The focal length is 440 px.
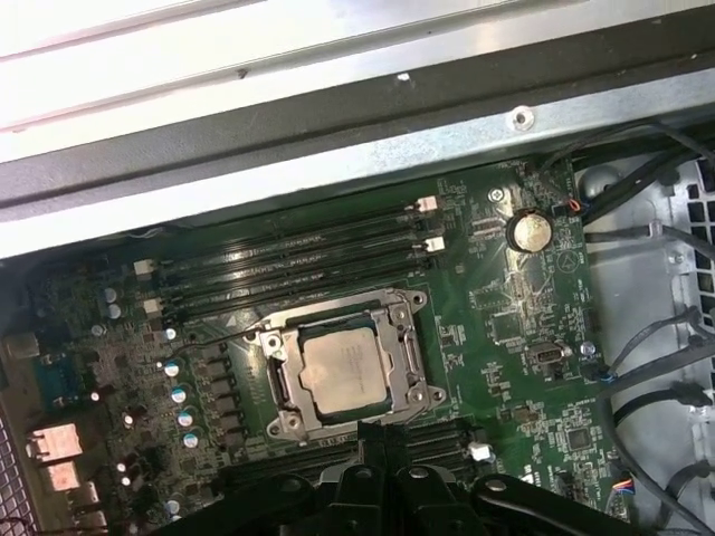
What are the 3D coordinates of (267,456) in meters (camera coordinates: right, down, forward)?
(-0.052, 0.106, 0.255)

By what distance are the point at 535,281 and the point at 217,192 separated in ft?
0.665

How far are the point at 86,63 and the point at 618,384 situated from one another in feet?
1.112

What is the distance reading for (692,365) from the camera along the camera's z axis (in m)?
0.262

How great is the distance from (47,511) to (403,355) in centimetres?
20.2

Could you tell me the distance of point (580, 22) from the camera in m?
0.251

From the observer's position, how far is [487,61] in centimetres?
8.8

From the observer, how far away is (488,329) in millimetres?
249

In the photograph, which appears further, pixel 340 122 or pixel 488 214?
pixel 488 214

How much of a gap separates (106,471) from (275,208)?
17.9 cm

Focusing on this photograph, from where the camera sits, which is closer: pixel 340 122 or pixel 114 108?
pixel 340 122

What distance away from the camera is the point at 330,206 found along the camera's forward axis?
24.0cm

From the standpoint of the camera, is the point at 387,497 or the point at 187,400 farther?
the point at 187,400

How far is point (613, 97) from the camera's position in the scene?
3.57 inches

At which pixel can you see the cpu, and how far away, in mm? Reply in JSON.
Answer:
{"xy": [345, 375], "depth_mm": 242}

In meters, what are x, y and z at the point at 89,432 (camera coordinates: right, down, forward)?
(-0.143, 0.085, 0.234)

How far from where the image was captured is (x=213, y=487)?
0.837 ft

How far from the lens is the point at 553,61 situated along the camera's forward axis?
0.290 ft
